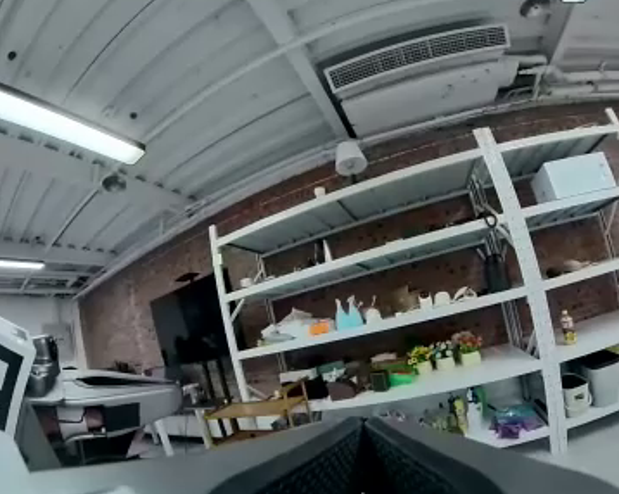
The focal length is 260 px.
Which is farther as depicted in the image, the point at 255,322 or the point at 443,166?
the point at 255,322

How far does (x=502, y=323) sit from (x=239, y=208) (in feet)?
8.61

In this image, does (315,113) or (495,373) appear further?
(315,113)

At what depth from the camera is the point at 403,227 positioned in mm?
1982

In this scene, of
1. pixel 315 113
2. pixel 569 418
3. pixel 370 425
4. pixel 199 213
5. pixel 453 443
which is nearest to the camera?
pixel 453 443

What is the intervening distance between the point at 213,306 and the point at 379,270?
1375mm

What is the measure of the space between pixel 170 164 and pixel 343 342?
2.30 meters

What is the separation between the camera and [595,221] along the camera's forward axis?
1311 mm

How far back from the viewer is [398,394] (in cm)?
121.9

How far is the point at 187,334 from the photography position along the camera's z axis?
2258 millimetres

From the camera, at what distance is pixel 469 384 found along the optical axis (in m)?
1.06

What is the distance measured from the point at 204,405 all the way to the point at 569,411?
268.8 centimetres

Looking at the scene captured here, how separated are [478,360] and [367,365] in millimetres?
766

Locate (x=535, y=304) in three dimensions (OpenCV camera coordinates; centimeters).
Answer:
(113.1, 24.9, 99.1)

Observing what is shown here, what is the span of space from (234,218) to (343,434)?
2826mm

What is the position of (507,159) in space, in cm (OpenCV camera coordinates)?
(120.6, -61.9, 136.8)

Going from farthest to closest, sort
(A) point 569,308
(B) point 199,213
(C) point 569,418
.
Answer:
(B) point 199,213 > (A) point 569,308 > (C) point 569,418

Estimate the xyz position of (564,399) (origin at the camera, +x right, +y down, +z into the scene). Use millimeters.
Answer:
(1337, 767, 810)

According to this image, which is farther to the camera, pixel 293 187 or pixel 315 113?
pixel 293 187

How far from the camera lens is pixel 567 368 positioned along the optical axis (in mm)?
1001

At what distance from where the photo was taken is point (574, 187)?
102.9cm

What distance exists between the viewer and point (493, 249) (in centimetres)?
159.2

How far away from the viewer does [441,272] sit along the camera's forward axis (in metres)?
1.79
